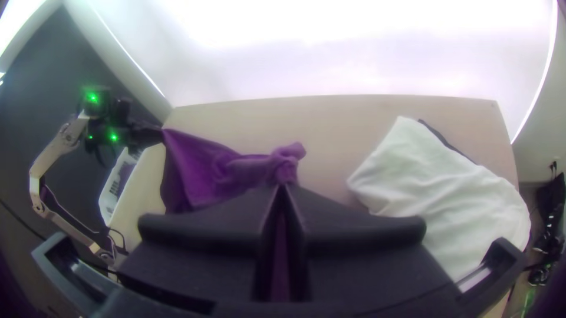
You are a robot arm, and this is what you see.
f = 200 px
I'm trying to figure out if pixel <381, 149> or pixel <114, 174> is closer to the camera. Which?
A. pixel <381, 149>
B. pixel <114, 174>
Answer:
A
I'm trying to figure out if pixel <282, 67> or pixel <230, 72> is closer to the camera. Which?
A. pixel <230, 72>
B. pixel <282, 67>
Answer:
B
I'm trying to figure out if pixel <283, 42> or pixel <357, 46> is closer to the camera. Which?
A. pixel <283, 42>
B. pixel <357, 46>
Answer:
B
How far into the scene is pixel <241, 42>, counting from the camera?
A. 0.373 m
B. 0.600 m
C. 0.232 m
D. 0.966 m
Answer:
B
